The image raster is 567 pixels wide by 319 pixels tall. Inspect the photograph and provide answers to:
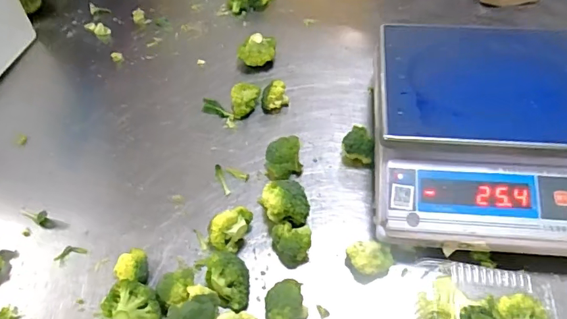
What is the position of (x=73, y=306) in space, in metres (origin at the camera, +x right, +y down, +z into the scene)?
(-0.235, 0.165, 0.533)

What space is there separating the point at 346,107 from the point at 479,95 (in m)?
0.203

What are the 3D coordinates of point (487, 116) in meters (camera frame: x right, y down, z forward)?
(0.239, -0.050, 0.559)

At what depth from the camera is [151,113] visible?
2.316 feet

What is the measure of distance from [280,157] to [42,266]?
0.316 metres

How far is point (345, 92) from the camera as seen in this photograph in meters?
0.733

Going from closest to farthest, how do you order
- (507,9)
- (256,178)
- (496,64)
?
(496,64) < (256,178) < (507,9)

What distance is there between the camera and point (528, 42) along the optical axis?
1.920ft

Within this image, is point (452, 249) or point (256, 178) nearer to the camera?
point (452, 249)

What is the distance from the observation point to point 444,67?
0.577 m

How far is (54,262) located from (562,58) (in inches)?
25.97

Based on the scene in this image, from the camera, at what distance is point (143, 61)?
31.16 inches

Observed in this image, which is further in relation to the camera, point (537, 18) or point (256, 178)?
point (537, 18)

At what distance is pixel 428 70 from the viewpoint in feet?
1.895

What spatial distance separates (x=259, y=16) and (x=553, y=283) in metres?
0.607

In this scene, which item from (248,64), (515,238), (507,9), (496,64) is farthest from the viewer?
(507,9)

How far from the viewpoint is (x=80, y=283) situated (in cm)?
55.5

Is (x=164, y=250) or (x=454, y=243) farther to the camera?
(x=164, y=250)

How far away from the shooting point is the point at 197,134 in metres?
0.687

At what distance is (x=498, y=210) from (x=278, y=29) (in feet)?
1.553

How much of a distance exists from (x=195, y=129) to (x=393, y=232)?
0.323 m

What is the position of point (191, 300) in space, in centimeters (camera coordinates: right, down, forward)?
(-9.5, 14.5, 49.1)

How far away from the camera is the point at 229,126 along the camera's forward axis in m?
0.699
